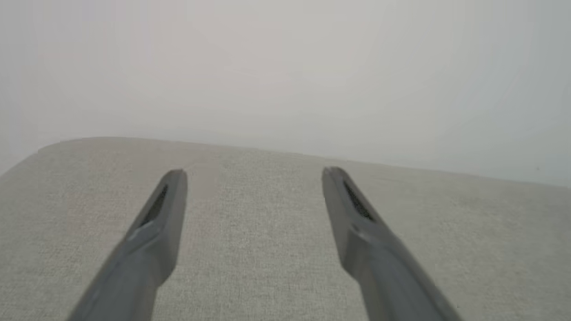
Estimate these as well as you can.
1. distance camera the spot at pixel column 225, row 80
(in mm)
596
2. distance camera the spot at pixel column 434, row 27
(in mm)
581
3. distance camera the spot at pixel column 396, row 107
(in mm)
656
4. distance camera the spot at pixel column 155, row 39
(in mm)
546
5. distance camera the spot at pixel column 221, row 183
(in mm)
399
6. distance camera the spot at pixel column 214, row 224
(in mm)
334
